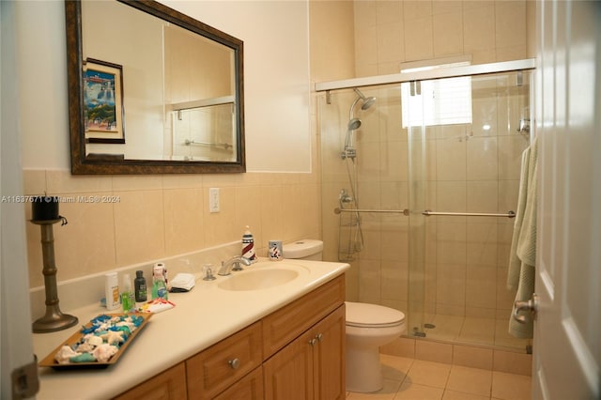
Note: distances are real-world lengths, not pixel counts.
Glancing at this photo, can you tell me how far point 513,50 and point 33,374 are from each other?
3.74 meters

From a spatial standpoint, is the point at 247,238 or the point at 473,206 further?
the point at 473,206

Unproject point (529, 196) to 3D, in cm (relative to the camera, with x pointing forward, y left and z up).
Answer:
(191, -111, 2)

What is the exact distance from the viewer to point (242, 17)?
2152 millimetres

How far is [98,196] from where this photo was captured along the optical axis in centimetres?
139

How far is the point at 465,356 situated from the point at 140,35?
277cm

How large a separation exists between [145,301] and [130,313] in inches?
9.3

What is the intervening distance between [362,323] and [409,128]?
1.44m

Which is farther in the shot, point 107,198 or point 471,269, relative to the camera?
point 471,269

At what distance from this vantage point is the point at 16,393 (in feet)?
1.75

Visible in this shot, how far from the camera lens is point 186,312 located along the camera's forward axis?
128cm

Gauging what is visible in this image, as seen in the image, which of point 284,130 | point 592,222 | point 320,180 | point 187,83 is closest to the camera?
point 592,222

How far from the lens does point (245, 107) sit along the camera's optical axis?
2.17 meters

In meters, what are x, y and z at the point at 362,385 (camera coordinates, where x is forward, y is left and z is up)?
(2.42, -0.38, -1.14)

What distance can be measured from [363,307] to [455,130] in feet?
4.74

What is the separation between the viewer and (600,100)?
475 millimetres

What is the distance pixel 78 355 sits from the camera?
34.9 inches

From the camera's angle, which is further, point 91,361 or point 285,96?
point 285,96

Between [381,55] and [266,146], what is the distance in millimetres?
1965

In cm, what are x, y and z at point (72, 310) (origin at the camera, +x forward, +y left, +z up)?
(131, 76, -37)

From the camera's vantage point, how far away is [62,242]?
4.21 ft

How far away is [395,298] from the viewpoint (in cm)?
305

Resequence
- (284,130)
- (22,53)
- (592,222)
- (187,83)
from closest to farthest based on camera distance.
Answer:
(592,222), (22,53), (187,83), (284,130)
